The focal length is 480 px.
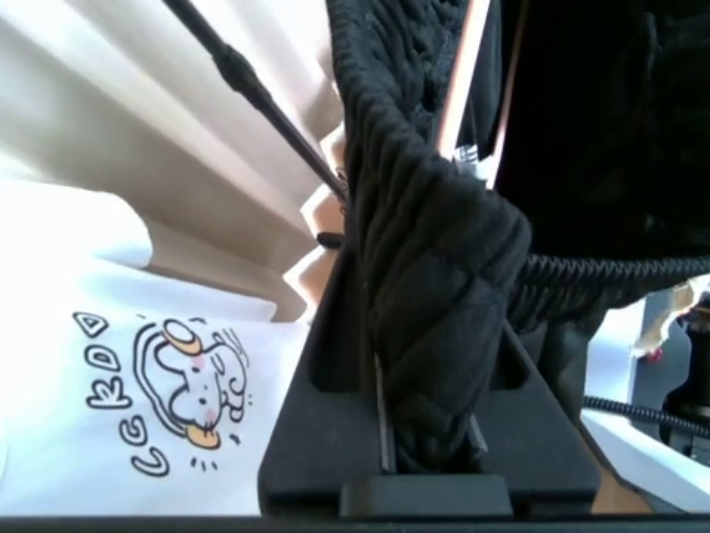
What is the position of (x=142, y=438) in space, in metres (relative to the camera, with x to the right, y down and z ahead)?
(-0.190, 0.155, 0.433)

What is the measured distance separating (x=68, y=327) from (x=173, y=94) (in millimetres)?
515

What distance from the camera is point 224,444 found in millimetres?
542

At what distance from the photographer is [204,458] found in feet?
1.614

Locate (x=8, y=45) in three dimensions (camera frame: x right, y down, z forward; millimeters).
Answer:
(-348, -222, 483)

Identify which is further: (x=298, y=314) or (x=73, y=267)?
(x=298, y=314)

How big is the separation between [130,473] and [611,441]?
777 mm

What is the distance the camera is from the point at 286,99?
1.114 metres

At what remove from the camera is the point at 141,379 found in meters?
0.468

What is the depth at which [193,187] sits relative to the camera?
0.821 metres

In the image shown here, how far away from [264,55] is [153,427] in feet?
2.571

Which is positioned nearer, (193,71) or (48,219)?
(48,219)

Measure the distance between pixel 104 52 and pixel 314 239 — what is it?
0.750 metres

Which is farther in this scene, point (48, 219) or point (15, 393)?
point (48, 219)

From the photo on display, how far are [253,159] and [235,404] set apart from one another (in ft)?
2.107

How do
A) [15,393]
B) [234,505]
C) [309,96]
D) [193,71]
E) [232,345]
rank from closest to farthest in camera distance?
[15,393], [234,505], [232,345], [193,71], [309,96]

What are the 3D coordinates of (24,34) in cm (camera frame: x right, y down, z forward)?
(-33.4, -23.5, 48.7)

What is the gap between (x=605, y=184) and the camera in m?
0.211

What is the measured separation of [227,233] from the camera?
0.987 metres

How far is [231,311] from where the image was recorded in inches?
28.94

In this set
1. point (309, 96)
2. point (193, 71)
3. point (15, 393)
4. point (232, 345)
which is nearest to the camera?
point (15, 393)

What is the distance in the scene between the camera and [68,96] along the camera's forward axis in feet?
1.838

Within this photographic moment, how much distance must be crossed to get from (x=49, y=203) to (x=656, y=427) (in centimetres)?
96.0
